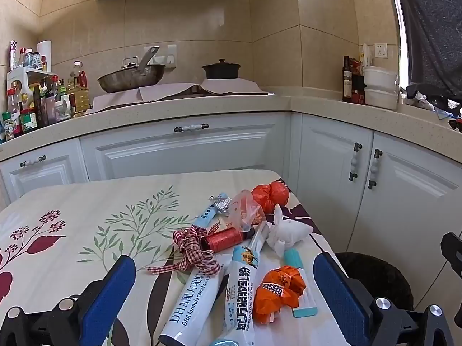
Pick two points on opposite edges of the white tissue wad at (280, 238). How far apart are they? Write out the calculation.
Real span ≈ 4.4 cm
Edges: (273, 249), (293, 219)
Span in pixels = √((293 - 273)² + (249 - 219)²) = 36 px
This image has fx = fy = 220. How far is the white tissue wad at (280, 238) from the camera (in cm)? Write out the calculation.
Distance = focal length × real span / span in pixels = 220 × 4.4 / 36 = 26.9 cm
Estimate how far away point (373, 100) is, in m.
0.77
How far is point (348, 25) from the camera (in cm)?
77.6
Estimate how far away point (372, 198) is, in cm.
54.0
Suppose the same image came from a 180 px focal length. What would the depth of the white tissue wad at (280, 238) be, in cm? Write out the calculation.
Distance = focal length × real span / span in pixels = 180 × 4.4 / 36 = 22.0 cm
